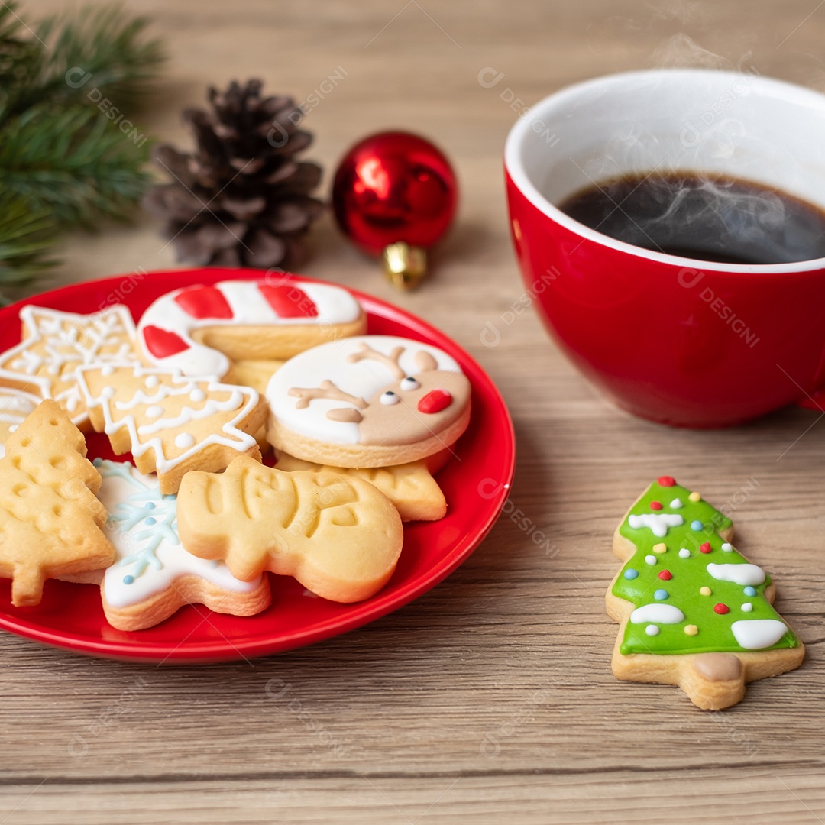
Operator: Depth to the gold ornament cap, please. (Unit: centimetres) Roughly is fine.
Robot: 45
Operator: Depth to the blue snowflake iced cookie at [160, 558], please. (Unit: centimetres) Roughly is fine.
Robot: 34
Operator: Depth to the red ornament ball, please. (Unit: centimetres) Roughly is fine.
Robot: 45
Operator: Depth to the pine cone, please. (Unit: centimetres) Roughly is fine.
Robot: 45
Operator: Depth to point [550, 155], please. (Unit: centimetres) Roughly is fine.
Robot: 39
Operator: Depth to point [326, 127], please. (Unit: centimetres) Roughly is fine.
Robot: 54
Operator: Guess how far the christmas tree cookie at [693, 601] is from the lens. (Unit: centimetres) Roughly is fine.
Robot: 34
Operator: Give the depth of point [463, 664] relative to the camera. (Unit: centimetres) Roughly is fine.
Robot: 34
